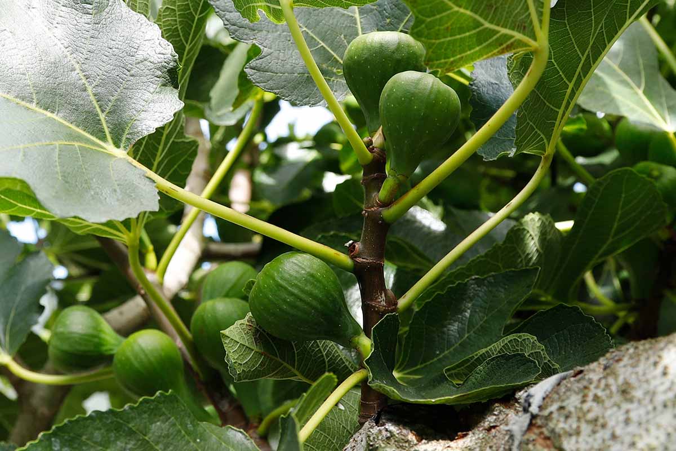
If I'm looking through this camera, how far away is the green fig seen at (415, 122)?

398mm

How far does the camera sit from the lobed leaf seen at (437, 383)?

422mm

Give me the depth of pixel (427, 348).

455mm

